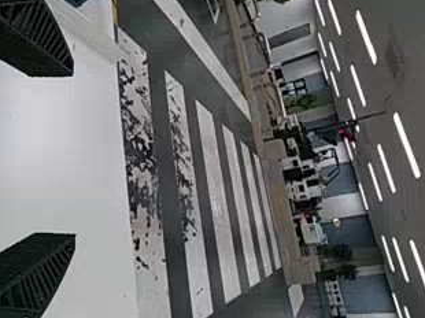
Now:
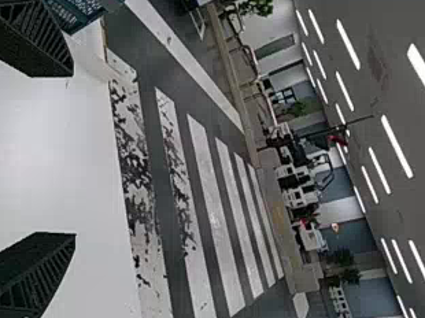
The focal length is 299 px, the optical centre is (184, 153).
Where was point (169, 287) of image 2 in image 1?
[167, 271]
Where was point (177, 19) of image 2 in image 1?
[192, 0]
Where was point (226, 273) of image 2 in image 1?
[225, 260]
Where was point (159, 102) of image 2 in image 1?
[168, 85]
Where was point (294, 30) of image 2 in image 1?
[310, 20]
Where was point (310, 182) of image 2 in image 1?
[315, 176]
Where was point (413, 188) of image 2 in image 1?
[420, 188]
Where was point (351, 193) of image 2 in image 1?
[355, 190]
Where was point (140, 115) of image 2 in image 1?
[148, 98]
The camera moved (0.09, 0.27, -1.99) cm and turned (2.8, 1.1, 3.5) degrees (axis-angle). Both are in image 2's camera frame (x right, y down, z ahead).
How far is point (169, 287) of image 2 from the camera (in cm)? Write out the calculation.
Same point in image 1: (167, 271)
Lens distortion: small
Without the rotation = (167, 271) rotated by (-2.8, -1.1, -3.5) degrees = (169, 289)
Shift in y = 289 - 287 = 2 px, too small to triangulate
Depth by eye: about 206.7 cm
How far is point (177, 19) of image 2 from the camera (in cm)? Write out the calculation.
Same point in image 1: (192, 0)
Lens distortion: small
Without the rotation = (192, 0) rotated by (-2.8, -1.1, -3.5) degrees = (177, 18)
Shift in y = 18 - 19 = -1 px, too small to triangulate
Depth by eye: about 463.5 cm
